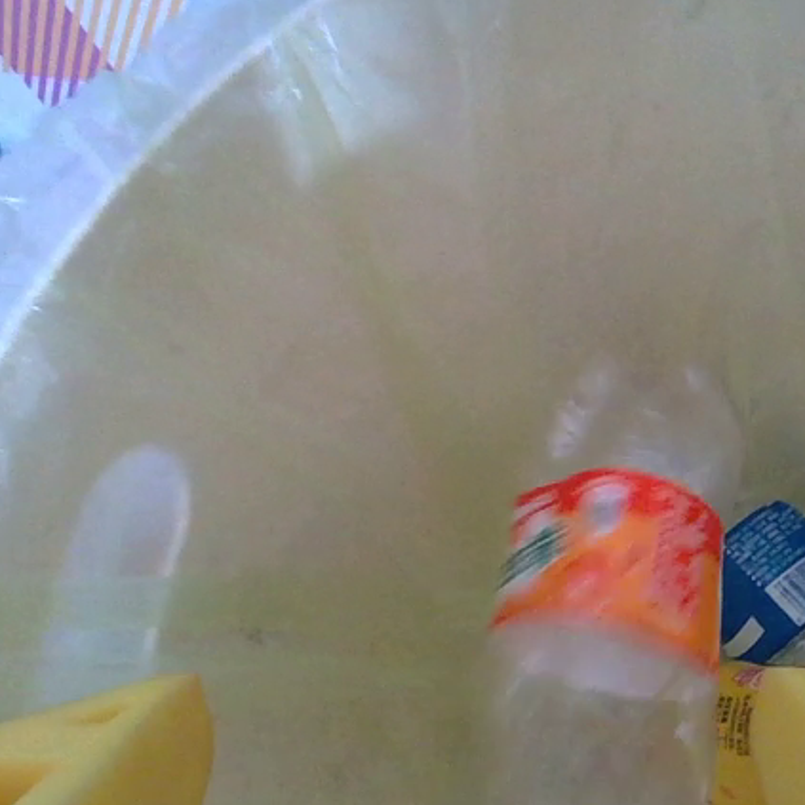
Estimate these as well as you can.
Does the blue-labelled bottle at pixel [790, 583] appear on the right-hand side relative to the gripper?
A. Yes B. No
A.

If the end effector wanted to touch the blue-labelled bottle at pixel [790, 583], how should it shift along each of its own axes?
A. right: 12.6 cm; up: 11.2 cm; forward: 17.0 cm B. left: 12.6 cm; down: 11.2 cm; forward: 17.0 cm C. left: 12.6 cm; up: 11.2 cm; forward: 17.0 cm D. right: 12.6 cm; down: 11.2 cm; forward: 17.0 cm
D.

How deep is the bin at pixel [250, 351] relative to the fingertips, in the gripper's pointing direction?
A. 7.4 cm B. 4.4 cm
A.

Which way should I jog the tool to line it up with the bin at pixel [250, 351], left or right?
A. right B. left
B.

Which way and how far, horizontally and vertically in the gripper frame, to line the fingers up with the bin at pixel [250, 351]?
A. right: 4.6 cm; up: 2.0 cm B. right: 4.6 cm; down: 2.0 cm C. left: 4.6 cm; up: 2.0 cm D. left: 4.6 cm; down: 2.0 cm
C.

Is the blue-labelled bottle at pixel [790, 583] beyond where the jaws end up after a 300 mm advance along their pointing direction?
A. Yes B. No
B.

